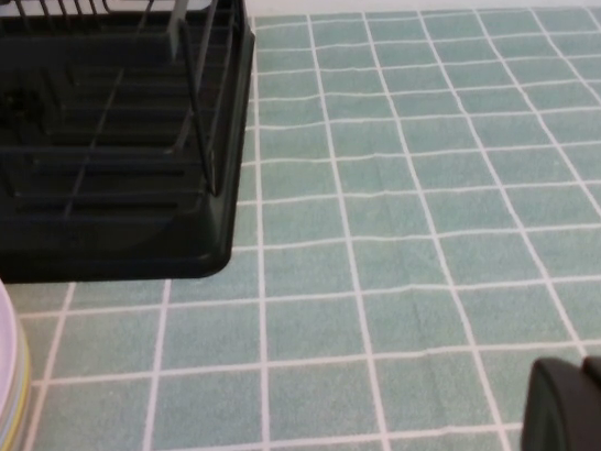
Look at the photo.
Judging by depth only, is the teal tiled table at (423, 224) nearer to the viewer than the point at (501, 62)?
Yes
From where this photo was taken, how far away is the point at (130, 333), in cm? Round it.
It's about 34cm away.
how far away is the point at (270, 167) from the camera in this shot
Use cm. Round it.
I'd say 43cm.
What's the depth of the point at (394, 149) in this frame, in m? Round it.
It's about 0.45m away.
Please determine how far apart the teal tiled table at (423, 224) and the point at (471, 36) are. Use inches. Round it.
roughly 9in
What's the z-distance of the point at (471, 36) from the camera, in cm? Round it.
56cm or so.
